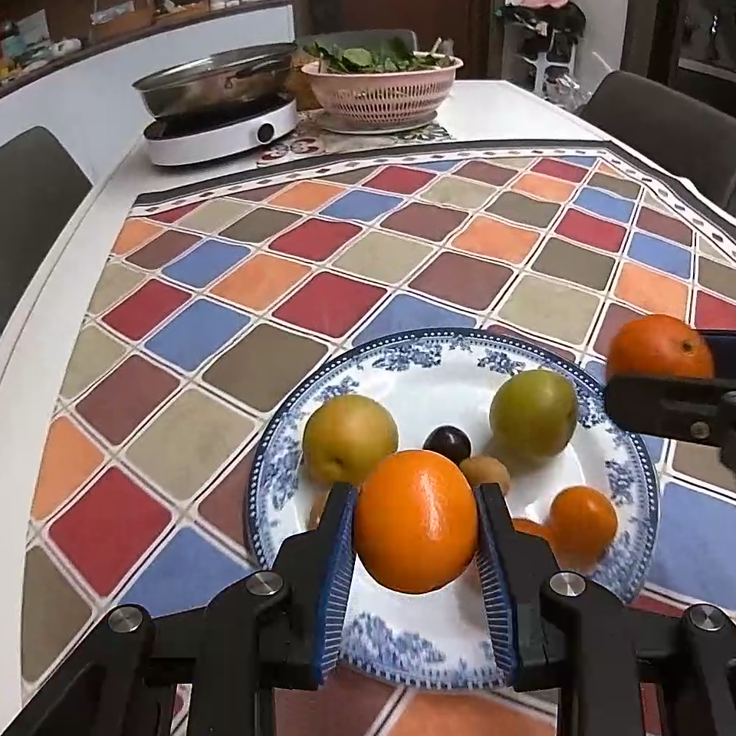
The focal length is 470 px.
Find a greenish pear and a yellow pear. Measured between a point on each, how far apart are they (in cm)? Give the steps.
Greenish pear: at (532, 414), depth ≈ 23.1 cm
Yellow pear: at (348, 437), depth ≈ 21.9 cm
Difference across the image ≈ 9.1 cm
Depth difference = 23.1 - 21.9 = 1.2 cm
Total distance = √(difference across the image² + depth difference²) = √(9.1² + 1.2²) = 9.2 cm
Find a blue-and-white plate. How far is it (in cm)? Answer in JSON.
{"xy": [639, 479], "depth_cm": 23.3}
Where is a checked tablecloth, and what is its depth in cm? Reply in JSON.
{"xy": [298, 286], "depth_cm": 37.5}
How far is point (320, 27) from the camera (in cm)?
171.0
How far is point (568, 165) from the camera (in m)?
0.576
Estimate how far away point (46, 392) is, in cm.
29.5
